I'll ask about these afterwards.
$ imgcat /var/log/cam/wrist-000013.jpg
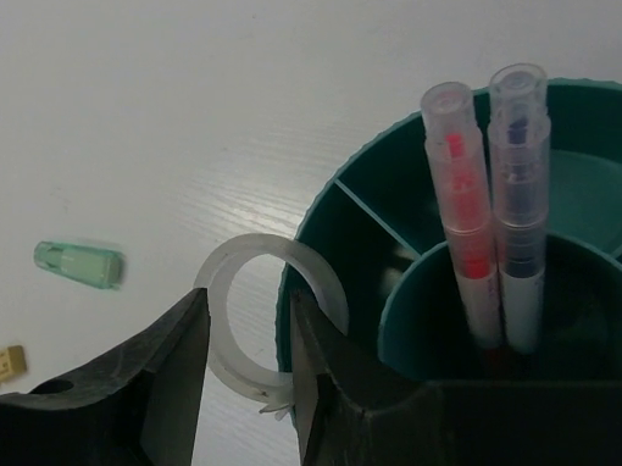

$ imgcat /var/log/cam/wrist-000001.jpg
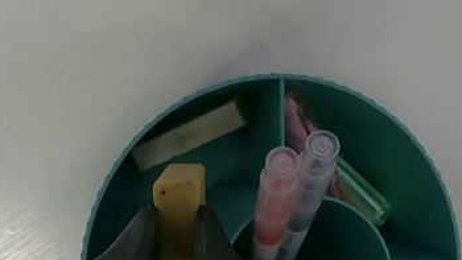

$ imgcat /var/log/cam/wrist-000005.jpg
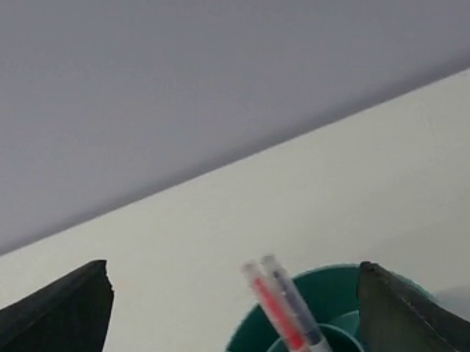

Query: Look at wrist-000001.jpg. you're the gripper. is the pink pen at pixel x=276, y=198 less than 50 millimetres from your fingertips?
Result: yes
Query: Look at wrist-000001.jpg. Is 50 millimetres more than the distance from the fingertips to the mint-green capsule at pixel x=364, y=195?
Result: no
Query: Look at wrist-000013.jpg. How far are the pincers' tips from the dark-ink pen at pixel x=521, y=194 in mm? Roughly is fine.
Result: 85
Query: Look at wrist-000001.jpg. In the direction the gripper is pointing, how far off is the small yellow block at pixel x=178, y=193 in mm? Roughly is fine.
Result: 5
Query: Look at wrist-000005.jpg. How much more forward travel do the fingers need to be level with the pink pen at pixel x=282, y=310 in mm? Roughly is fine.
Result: 49
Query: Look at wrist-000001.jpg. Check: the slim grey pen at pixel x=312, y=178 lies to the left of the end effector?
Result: no
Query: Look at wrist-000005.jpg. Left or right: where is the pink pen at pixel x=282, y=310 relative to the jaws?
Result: right
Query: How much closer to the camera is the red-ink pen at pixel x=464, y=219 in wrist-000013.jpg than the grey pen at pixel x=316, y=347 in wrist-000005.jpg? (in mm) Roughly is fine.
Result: 168
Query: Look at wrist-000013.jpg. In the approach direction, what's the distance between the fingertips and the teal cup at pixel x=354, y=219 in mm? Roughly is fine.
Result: 38
